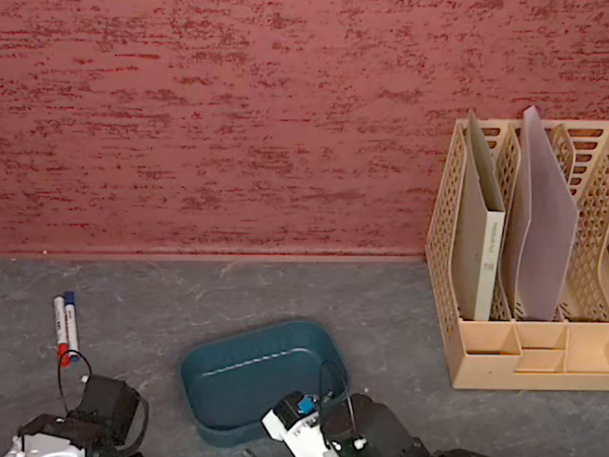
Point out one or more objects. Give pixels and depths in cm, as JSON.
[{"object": "beige folder in organizer", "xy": [482, 211], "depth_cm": 88.0}, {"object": "grey translucent folder", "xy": [542, 243], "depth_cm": 105.0}]
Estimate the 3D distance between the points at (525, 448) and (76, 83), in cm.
84.9
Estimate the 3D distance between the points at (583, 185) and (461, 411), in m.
0.441
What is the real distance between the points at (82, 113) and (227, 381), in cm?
46.7
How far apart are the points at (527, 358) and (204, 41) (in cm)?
65.2
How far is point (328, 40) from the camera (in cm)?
93.9
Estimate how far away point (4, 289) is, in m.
1.189
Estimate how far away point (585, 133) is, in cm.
106.1
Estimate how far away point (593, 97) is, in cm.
101.7
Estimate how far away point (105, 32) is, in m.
0.940
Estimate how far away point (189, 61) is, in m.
0.966
